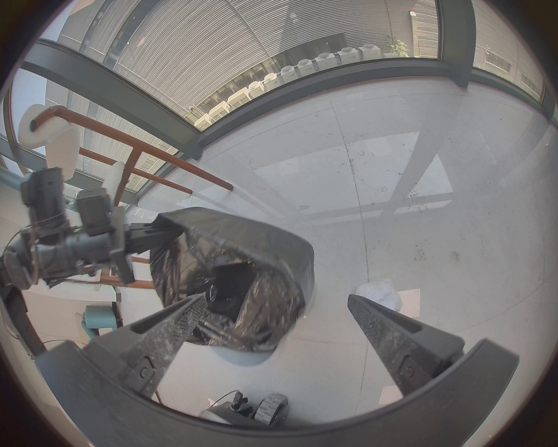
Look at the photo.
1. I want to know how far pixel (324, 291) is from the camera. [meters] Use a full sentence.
Measured from the camera, pixel (324, 291) is 0.376 m away.
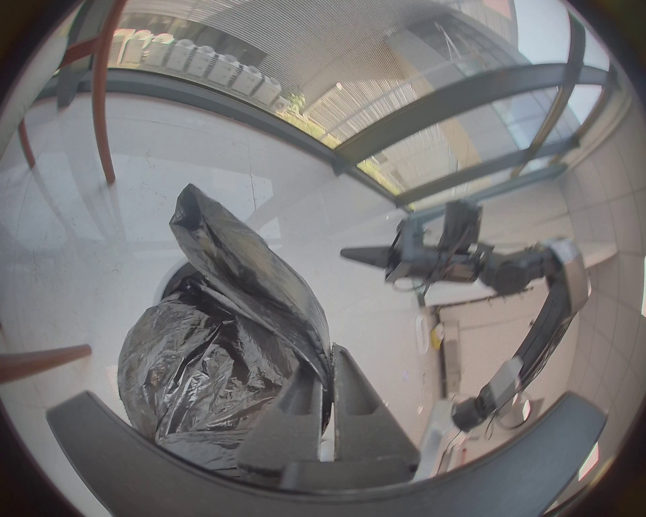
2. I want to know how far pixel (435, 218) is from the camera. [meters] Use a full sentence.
Measured from the camera, pixel (435, 218) is 2.605 m away.
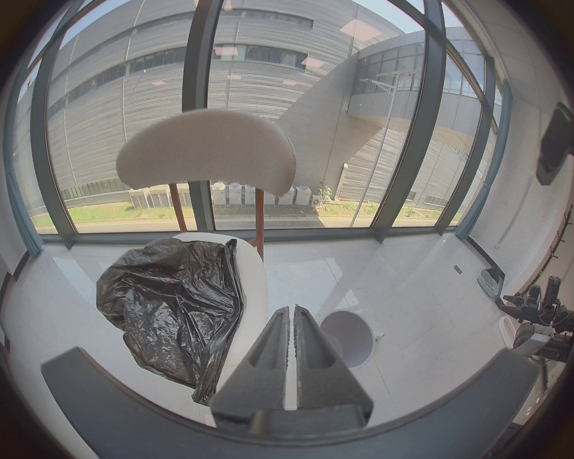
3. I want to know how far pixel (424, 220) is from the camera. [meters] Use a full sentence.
Measured from the camera, pixel (424, 220) is 1.627 m away.
